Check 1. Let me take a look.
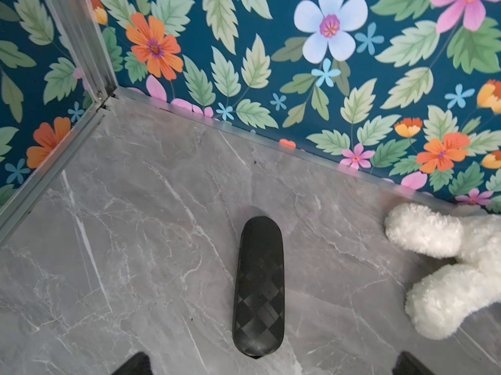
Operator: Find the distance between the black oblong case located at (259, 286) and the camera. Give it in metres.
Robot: 0.298
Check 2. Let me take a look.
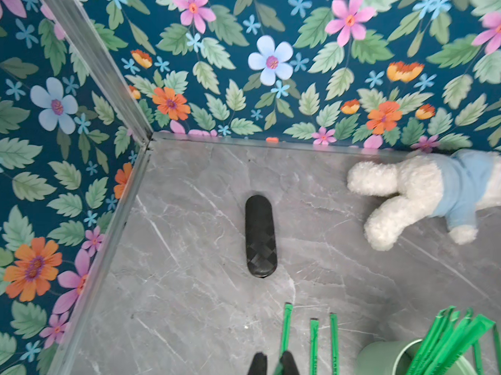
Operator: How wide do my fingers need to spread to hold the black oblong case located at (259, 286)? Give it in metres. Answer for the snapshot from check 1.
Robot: 0.061
